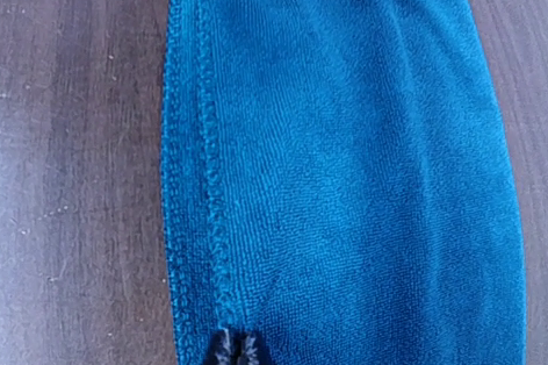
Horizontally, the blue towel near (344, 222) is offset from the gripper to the right.
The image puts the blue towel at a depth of 0.125 meters.
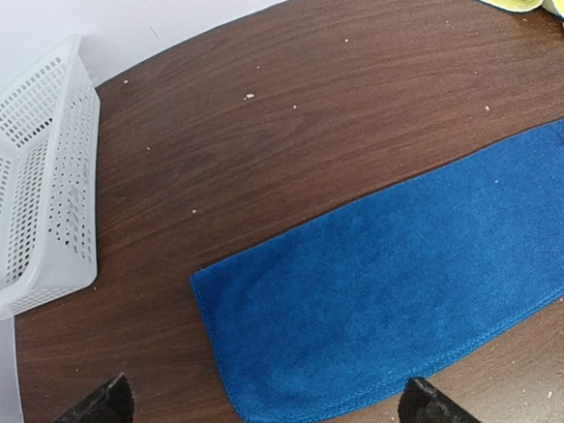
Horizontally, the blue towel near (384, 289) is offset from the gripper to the right.
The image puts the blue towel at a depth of 0.227 meters.
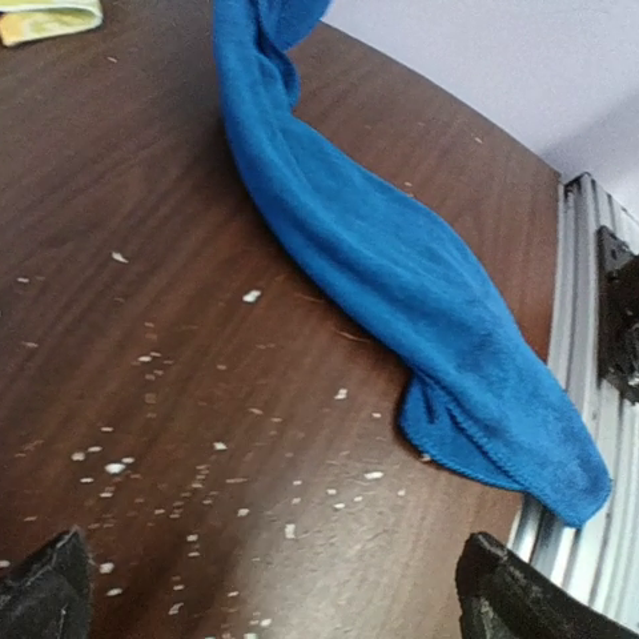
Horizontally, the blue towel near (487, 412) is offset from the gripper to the right.
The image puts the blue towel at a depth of 0.207 meters.
